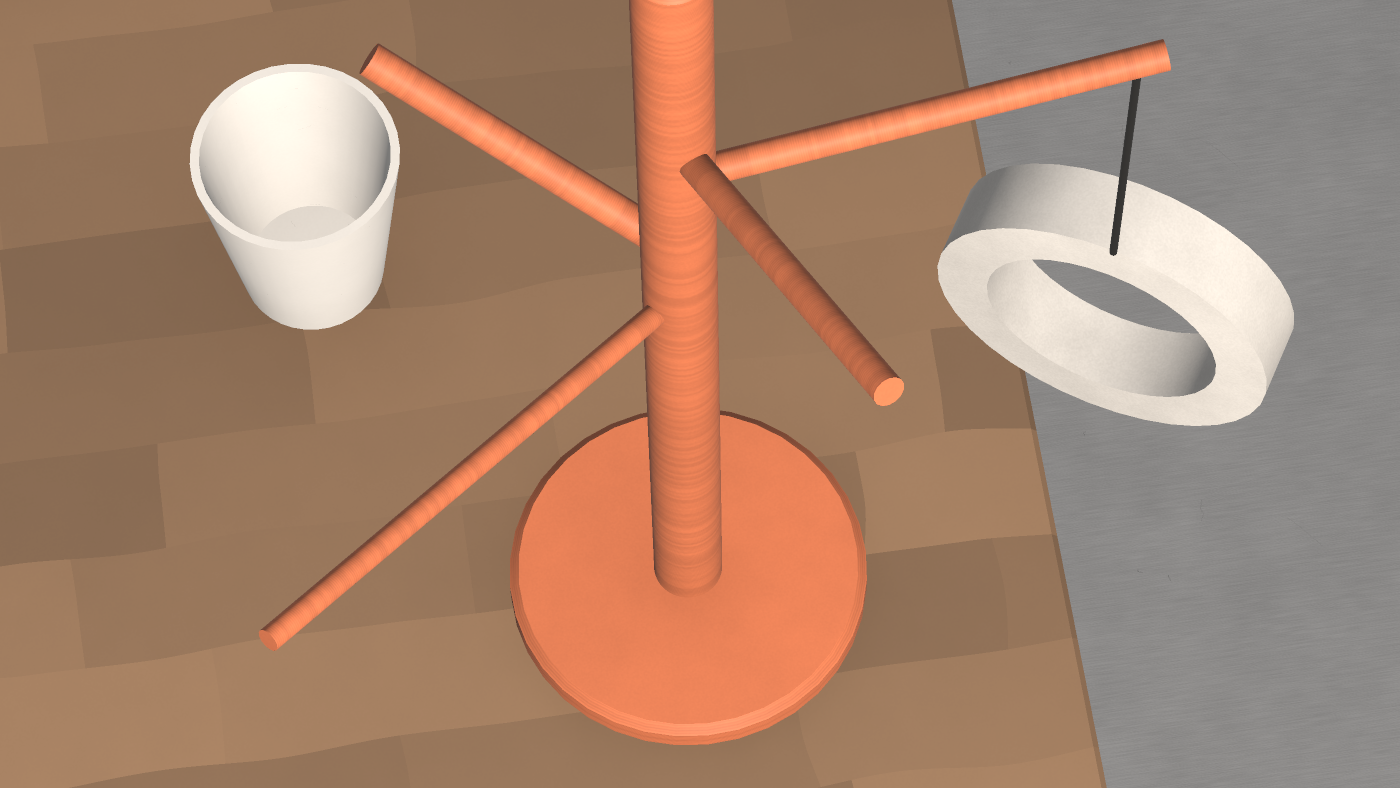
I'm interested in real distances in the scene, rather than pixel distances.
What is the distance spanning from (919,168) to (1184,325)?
0.885 metres

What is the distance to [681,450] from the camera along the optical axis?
5.353 feet

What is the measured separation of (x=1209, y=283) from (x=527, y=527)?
0.879 feet

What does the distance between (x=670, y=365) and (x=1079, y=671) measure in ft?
0.761

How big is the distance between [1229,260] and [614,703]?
0.857ft

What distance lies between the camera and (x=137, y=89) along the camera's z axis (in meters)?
1.834

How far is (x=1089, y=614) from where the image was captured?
2619 mm

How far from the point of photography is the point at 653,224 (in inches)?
58.97

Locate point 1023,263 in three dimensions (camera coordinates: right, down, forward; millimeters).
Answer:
(102, -41, 1675)

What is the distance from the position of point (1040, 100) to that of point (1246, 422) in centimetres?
119.3

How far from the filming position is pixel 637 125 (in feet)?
4.767

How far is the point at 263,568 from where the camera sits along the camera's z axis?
175.8 centimetres

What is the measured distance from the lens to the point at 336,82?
1.746 meters

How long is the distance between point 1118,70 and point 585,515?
0.334 m

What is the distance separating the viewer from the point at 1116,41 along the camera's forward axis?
275.5cm

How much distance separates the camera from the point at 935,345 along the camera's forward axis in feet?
5.873

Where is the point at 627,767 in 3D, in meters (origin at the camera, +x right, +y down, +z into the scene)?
(-0.024, 0.121, 1.727)

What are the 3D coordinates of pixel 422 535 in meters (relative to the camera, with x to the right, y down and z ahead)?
(-0.092, 0.047, 1.762)

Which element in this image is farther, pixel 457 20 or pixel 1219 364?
pixel 457 20

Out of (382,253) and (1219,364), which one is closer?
(1219,364)
